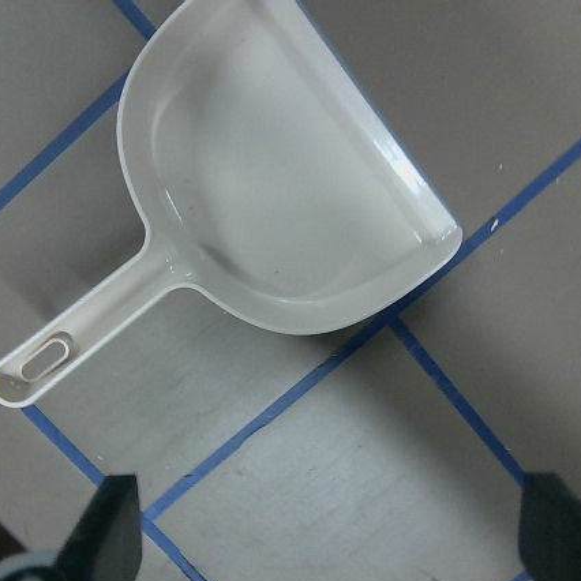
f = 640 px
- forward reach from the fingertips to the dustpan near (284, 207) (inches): 12
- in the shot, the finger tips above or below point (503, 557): above
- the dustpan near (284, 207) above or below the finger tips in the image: above
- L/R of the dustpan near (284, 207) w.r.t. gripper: left
